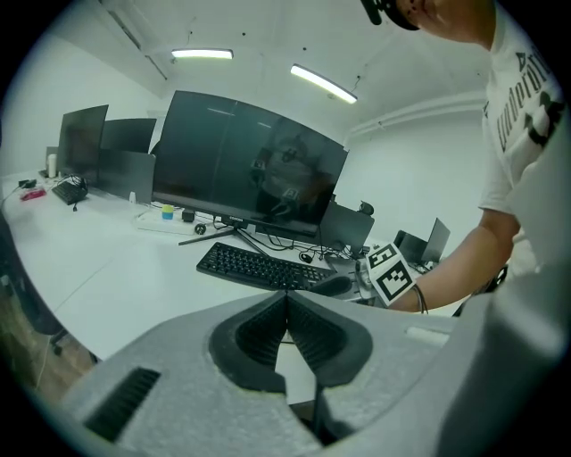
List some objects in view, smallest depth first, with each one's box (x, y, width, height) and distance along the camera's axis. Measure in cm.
1. white fiducial marker cube: [367, 244, 48, 62], 17.0 cm
2. black computer mouse: [310, 275, 42, 22], 26.1 cm
3. black keyboard: [196, 243, 139, 47], 35.4 cm
4. black computer monitor: [153, 91, 194, 145], 37.8 cm

